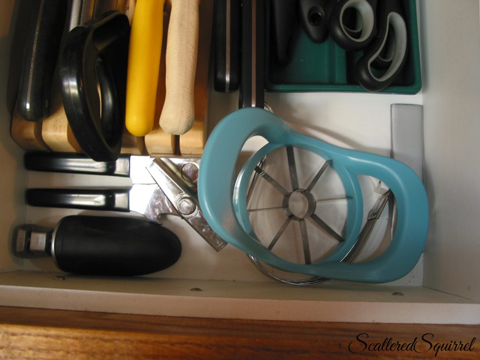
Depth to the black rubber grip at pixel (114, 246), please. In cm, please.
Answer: I'd estimate 40.7 centimetres.
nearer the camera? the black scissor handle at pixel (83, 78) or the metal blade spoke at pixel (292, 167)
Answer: I'd say the black scissor handle.
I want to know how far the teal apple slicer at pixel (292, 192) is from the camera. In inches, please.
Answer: 17.1 inches.
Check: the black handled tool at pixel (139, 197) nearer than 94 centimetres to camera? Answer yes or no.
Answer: Yes
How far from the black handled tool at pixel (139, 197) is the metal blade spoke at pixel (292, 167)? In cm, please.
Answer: roughly 13.0 centimetres
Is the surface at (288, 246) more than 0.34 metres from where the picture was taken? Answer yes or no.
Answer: Yes
